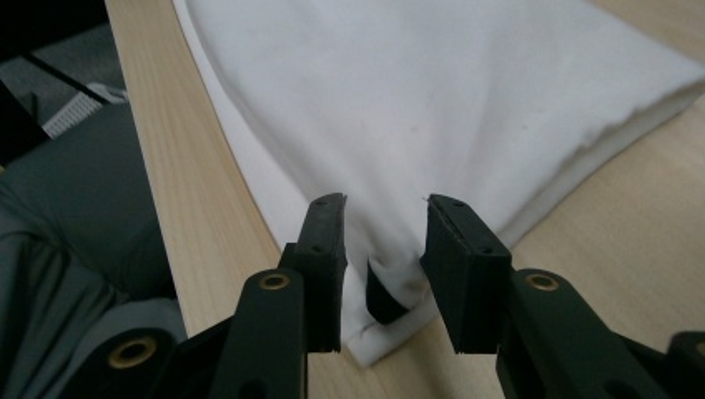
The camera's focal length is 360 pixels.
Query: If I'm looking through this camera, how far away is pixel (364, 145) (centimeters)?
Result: About 15.1 centimetres from the camera.
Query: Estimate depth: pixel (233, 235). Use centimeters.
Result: Around 14.4 centimetres.
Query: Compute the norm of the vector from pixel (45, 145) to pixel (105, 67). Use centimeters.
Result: Just about 120.2 centimetres.
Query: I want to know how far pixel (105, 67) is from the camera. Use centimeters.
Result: Pixel (105, 67) sits about 131.9 centimetres away.
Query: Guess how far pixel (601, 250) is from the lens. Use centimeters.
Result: Its depth is about 12.5 centimetres.
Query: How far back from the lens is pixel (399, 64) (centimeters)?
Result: Its depth is about 17.9 centimetres.
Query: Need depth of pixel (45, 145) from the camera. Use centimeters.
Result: Looks like 36.7 centimetres.
